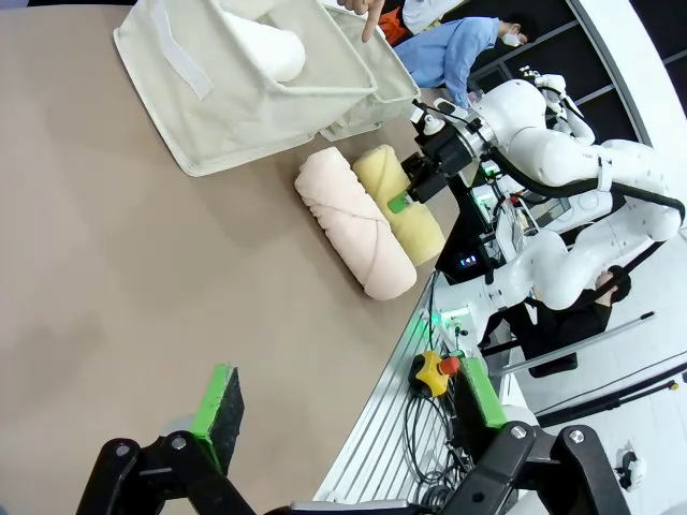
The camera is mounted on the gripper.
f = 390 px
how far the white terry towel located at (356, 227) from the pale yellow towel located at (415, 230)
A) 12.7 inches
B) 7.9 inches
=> B)
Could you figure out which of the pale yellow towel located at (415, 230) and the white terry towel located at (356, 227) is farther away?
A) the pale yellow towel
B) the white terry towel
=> A)
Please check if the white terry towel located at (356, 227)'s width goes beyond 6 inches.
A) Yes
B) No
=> B)
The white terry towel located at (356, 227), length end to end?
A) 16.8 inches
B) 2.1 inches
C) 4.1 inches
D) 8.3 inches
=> D)
